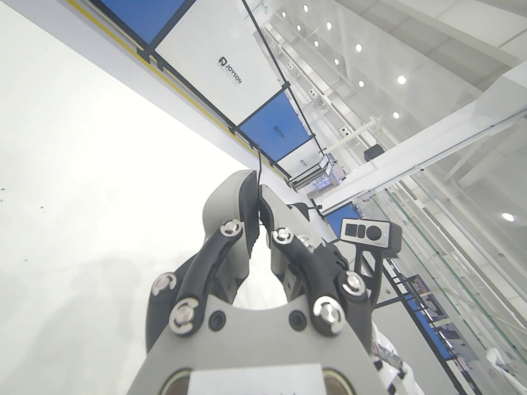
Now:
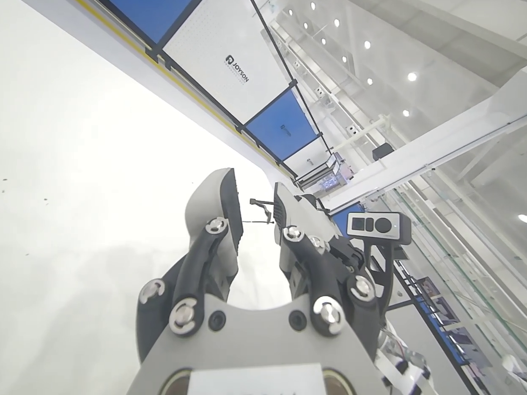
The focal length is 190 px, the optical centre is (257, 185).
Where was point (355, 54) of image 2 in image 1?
[347, 56]
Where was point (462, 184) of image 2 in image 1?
[450, 184]
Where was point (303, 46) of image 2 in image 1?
[297, 48]
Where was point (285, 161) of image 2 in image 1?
[278, 162]
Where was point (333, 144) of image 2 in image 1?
[325, 145]
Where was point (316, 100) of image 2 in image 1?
[309, 101]
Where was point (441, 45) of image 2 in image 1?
[430, 49]
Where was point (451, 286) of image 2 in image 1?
[440, 283]
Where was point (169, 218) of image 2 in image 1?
[162, 222]
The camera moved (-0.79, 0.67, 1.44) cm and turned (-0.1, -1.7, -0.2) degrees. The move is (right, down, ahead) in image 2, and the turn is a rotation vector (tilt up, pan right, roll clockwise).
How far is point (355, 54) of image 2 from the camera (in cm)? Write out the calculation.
Match in image 1: (347, 56)
Lens distortion: small
Corrected for the turn = (347, 56) rotated by (0.1, 1.7, 0.2) degrees = (355, 54)
Shift in x = 355 - 355 = 0 px, too small to triangulate
Depth by eye ~ 419.9 cm
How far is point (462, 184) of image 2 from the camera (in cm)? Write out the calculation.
Match in image 1: (450, 184)
Lens distortion: small
Corrected for the turn = (450, 184) rotated by (0.1, 1.7, 0.2) degrees = (462, 184)
Shift in x = 462 - 462 = 0 px, too small to triangulate
Depth by eye ~ 341.1 cm
